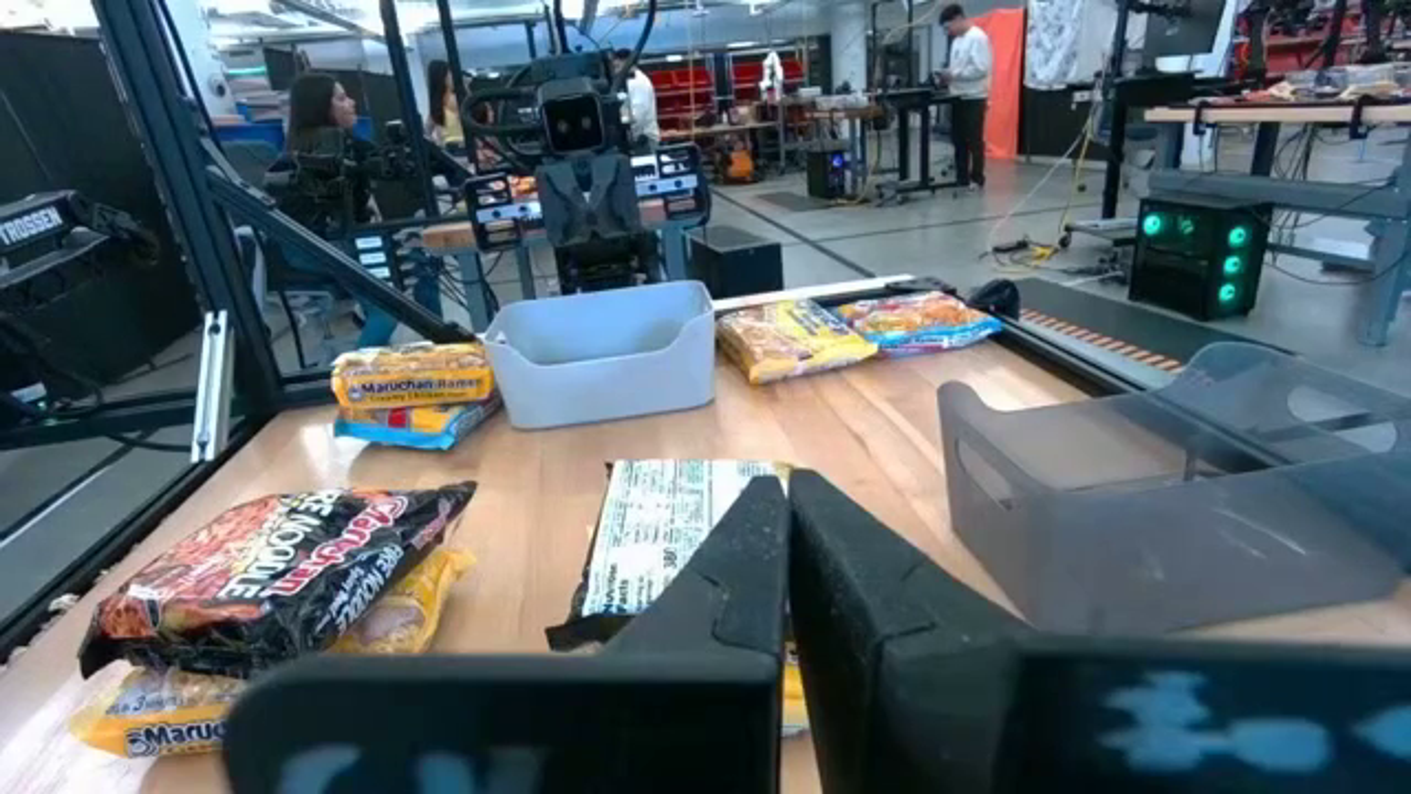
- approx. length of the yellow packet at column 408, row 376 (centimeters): 12.3
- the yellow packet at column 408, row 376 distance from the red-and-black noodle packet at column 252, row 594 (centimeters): 31.2
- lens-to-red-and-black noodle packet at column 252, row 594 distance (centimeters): 29.7
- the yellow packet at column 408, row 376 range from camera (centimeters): 58.8
